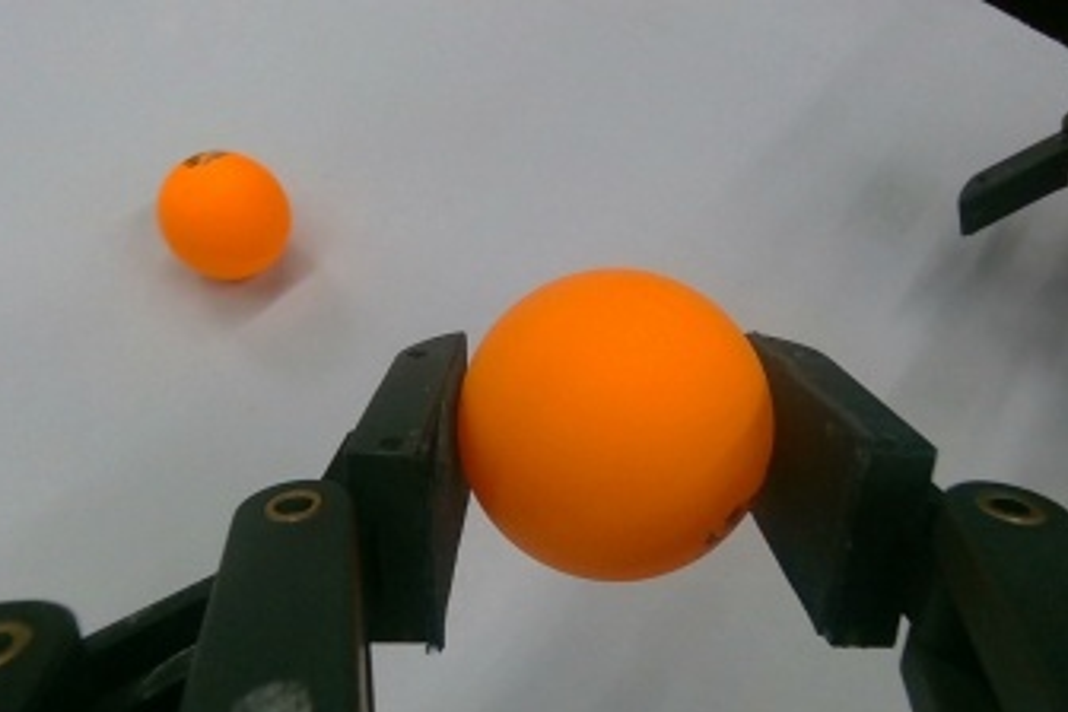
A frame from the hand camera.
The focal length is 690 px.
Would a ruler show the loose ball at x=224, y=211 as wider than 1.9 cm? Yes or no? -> yes
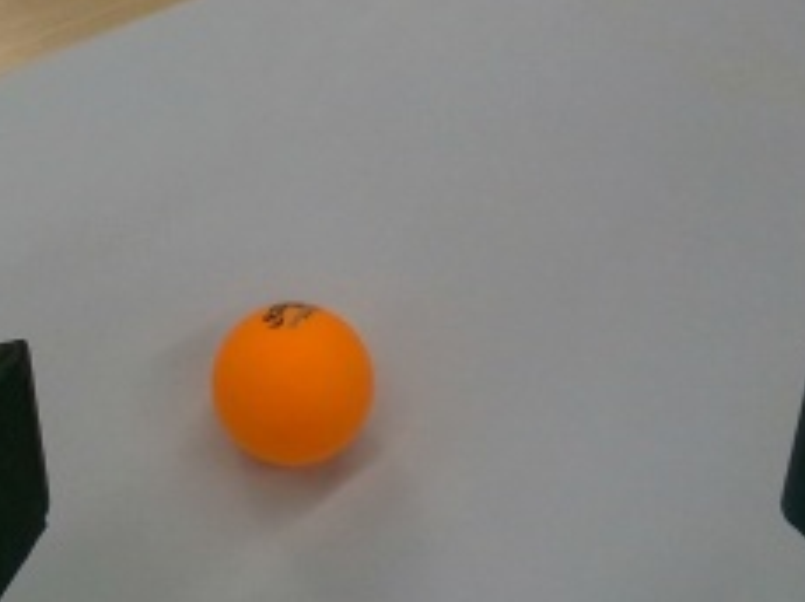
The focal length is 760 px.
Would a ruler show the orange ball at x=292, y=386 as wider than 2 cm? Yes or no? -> yes
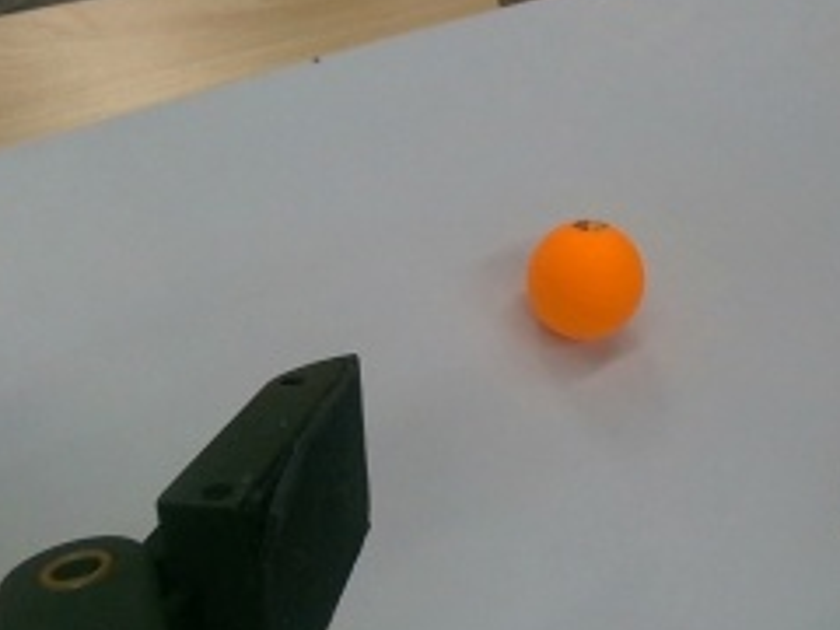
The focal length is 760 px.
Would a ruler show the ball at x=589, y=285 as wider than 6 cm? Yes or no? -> no
